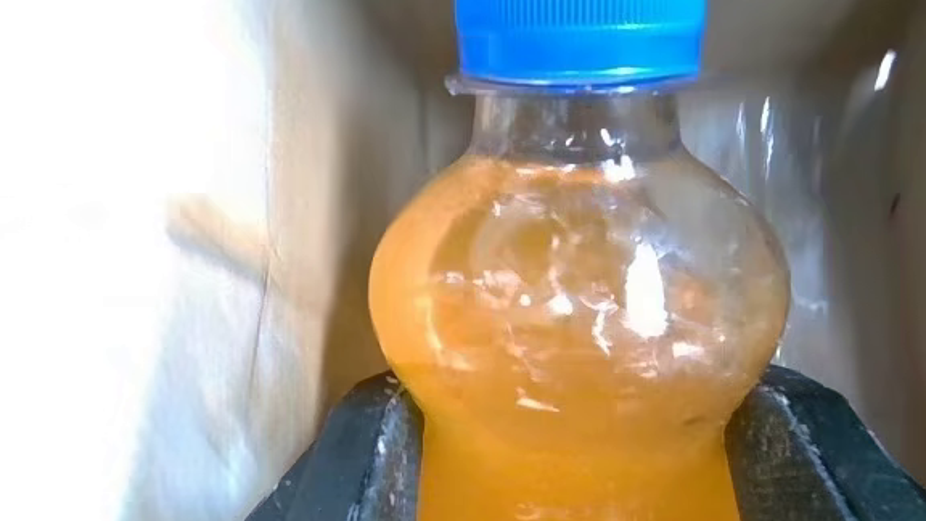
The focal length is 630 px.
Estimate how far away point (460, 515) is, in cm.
9.2
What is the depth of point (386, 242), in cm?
9.1
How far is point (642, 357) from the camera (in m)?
0.076
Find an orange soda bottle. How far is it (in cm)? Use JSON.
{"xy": [581, 293], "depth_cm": 7.5}
